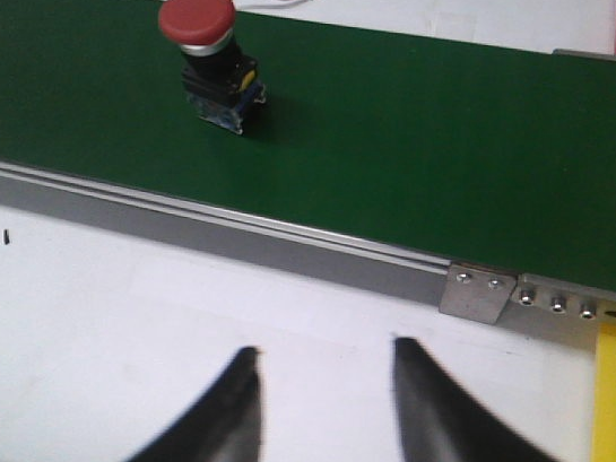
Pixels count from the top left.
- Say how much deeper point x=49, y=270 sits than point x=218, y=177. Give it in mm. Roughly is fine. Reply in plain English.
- How much farther point x=49, y=270 is than point x=218, y=177 from the camera: 66 mm.
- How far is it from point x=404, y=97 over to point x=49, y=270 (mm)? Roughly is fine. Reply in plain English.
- Straight-line distance, point x=404, y=97 to point x=49, y=270: 261 mm.
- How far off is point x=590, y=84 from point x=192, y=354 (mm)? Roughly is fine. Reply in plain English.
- Point x=192, y=354 and point x=590, y=84 are 285 mm apart.
